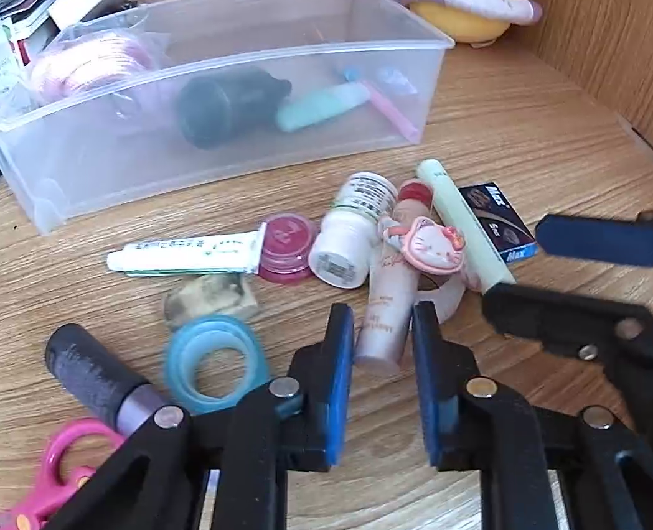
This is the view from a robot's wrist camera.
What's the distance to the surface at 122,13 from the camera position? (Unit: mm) 224 millimetres
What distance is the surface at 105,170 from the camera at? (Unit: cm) 17.7 centimetres
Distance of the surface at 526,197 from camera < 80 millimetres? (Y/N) N
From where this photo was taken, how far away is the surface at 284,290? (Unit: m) 0.169 metres
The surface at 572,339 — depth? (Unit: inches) 3.4 inches
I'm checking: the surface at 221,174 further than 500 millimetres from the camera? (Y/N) N
